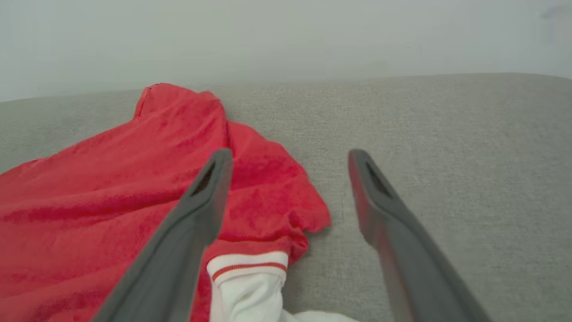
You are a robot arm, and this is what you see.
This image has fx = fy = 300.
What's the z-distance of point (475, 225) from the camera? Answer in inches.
8.6 in
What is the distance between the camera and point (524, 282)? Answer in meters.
0.188 m
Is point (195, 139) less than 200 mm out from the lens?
Nope
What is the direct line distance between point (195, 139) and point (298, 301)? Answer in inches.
7.3 in
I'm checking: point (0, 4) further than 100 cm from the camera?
Nope
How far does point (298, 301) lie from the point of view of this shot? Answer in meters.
0.196 m
